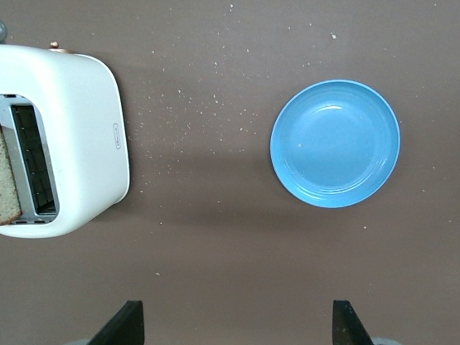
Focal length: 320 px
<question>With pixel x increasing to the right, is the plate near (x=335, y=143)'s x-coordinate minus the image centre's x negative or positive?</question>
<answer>positive</answer>
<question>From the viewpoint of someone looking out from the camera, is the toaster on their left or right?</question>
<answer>left</answer>
